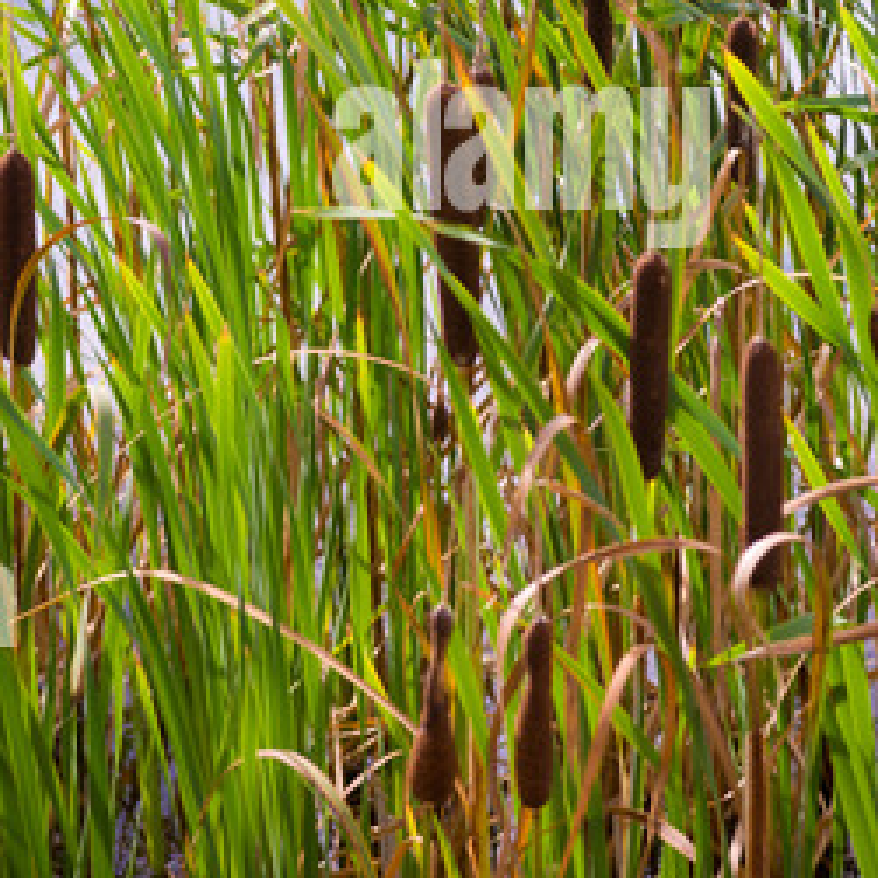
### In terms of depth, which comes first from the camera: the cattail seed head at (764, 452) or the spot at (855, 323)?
The cattail seed head at (764, 452).

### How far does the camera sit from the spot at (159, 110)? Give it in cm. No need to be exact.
289 cm.

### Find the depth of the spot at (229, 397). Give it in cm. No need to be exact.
261 cm.

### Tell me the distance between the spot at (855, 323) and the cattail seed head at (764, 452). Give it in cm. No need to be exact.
41 cm.

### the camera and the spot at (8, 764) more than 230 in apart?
Nope.

